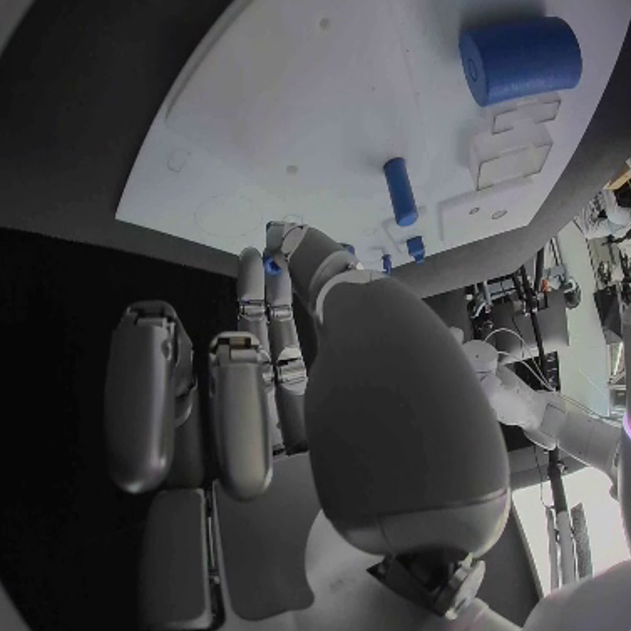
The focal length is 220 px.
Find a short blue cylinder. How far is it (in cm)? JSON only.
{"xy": [400, 193], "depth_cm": 13.4}
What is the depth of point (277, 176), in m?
0.133
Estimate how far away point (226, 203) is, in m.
0.160
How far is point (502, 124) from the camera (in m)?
0.103
